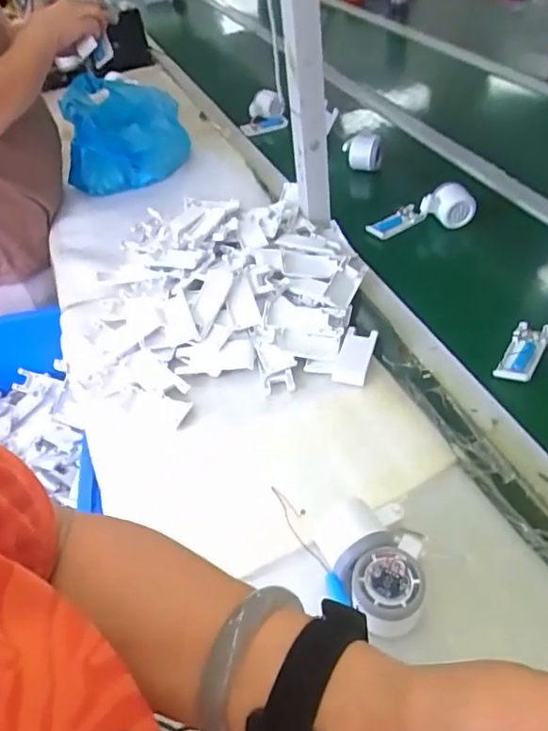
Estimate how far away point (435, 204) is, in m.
0.929
